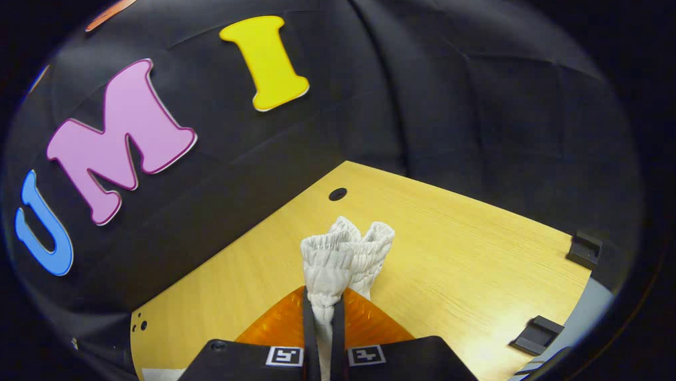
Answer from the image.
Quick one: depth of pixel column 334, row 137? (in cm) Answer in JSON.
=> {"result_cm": 66.9}
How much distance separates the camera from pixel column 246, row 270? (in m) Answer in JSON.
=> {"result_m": 0.462}
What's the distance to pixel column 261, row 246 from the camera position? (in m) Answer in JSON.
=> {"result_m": 0.521}
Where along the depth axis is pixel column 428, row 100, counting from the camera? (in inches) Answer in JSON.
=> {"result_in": 23.5}
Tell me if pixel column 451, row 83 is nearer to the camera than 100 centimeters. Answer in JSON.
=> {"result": true}
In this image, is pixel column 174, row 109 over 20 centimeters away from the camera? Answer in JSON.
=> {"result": true}
